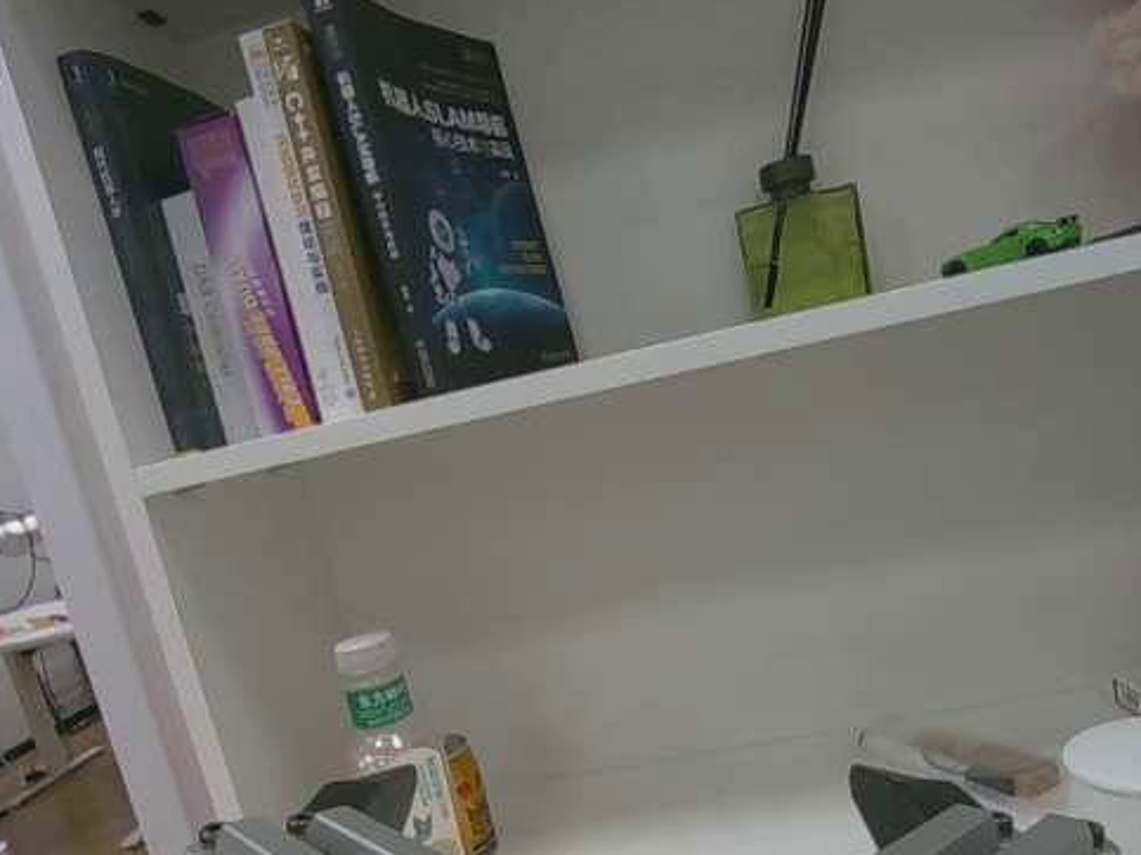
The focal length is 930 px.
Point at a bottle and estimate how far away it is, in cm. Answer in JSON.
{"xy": [802, 239], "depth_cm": 67.6}
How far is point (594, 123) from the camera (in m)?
0.705
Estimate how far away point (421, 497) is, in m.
0.782
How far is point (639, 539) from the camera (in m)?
0.772
